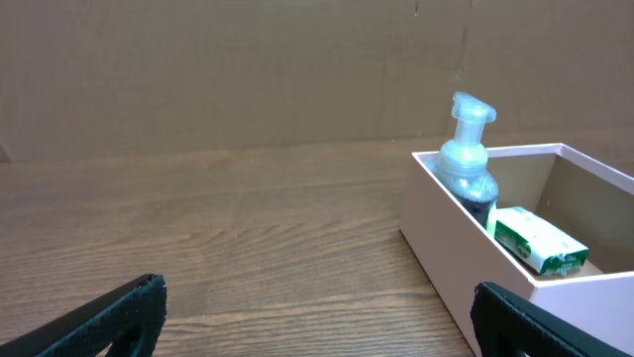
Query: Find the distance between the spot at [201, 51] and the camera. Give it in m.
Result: 0.512 m
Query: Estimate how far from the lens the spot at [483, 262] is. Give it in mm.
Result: 230 mm
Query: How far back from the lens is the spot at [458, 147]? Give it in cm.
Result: 28.7 cm
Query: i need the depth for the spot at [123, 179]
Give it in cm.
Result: 50.2 cm
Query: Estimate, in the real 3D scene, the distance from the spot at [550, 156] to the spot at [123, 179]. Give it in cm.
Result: 59.2 cm
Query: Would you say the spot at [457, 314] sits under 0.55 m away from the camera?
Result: Yes
